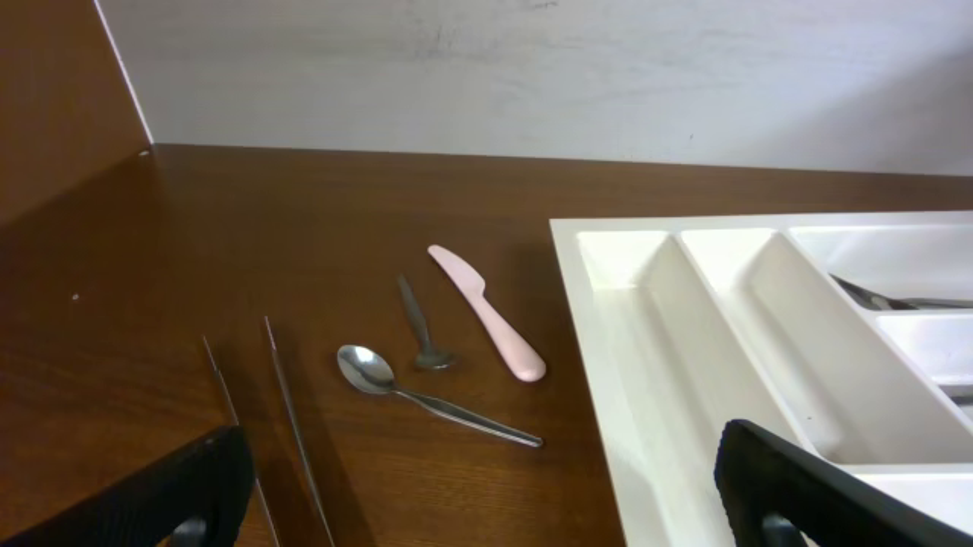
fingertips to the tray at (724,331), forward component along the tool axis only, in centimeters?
18.1
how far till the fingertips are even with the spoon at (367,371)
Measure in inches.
7.7
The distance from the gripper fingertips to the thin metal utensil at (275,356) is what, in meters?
0.287
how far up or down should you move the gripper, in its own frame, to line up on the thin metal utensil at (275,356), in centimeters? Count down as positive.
12.8
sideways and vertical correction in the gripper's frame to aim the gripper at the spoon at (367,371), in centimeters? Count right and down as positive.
-8.0, 13.0
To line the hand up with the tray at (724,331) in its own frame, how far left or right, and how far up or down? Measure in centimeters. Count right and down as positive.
14.2, 8.9
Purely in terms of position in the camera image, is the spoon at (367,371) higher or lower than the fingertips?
higher
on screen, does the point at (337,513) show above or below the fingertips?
below
